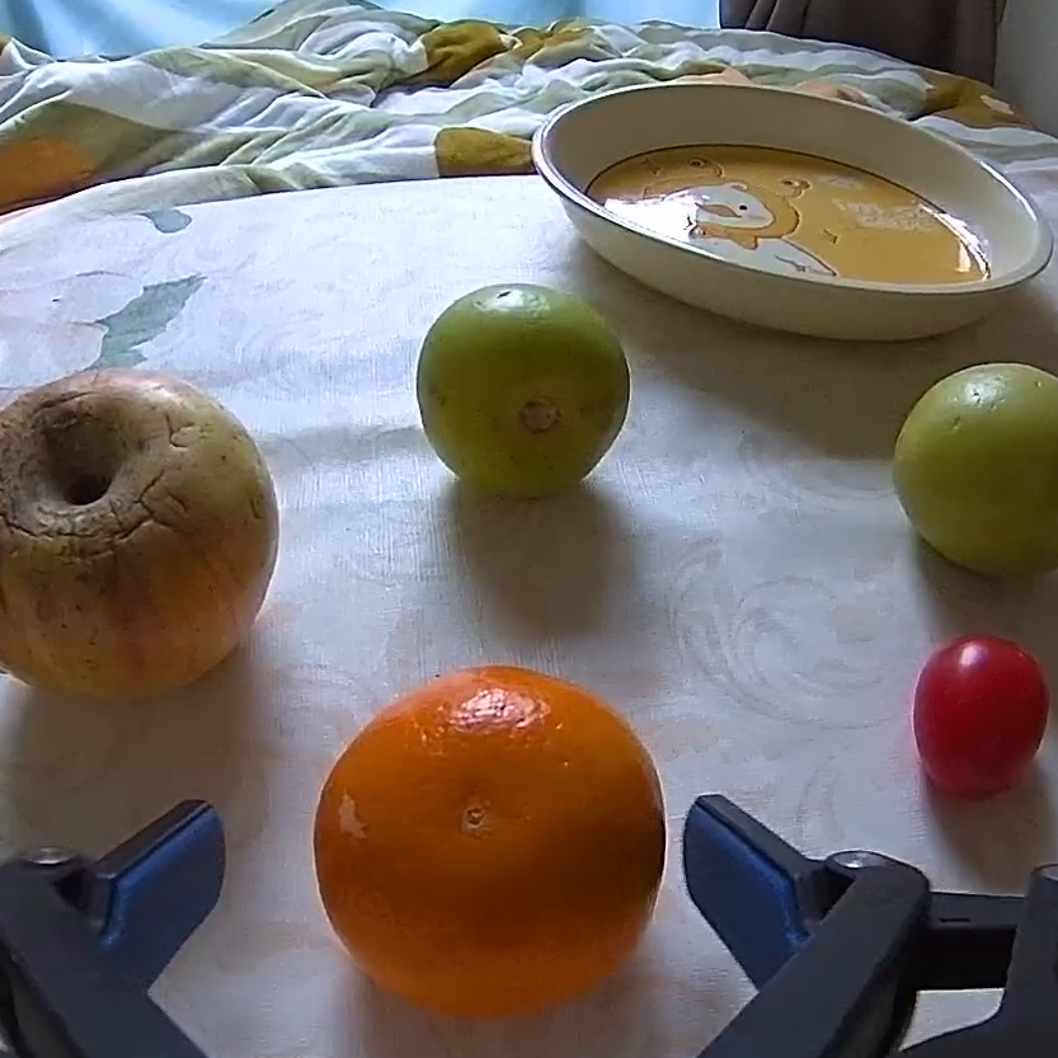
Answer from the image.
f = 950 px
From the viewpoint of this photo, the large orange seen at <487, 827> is 13.0 centimetres away.
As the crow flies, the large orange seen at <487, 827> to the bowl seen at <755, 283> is 19.0 centimetres.
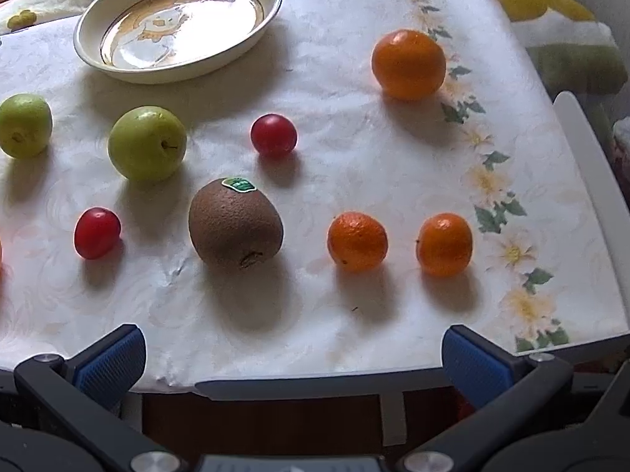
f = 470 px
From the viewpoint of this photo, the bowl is 41.1 centimetres away.
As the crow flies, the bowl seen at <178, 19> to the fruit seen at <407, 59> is 22.9 centimetres.
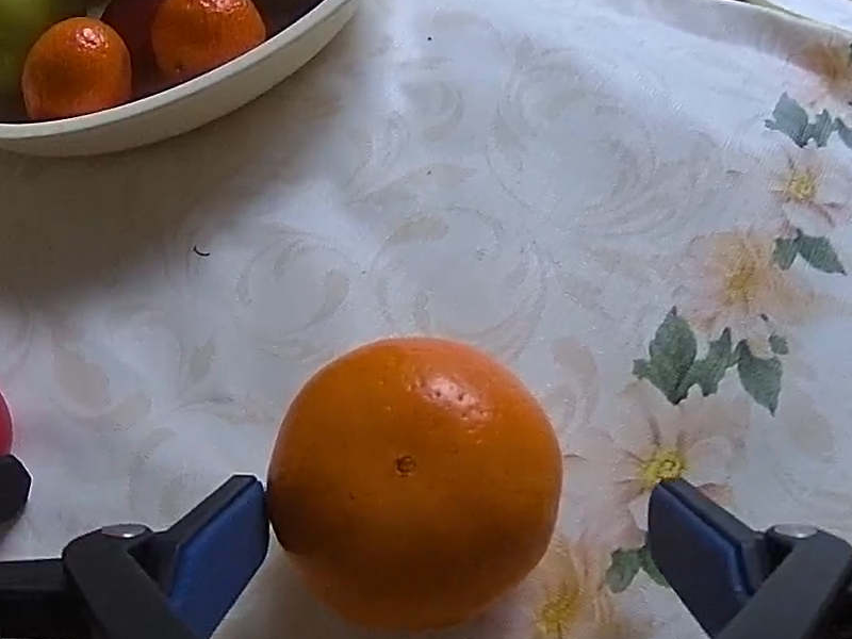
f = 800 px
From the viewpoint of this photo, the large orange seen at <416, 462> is 11.9 centimetres away.
